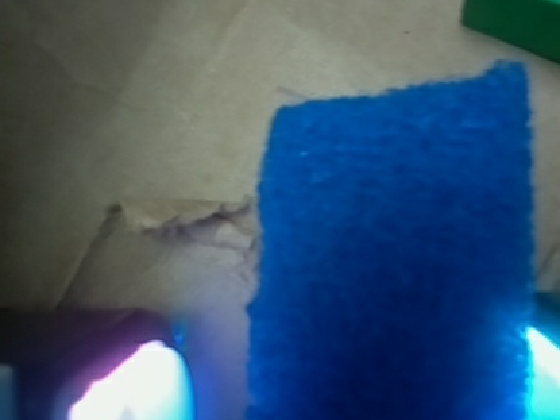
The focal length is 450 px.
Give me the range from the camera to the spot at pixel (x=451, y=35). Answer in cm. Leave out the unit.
6.5
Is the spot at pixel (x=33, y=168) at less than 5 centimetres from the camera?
no
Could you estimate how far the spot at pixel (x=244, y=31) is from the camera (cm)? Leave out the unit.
7.1
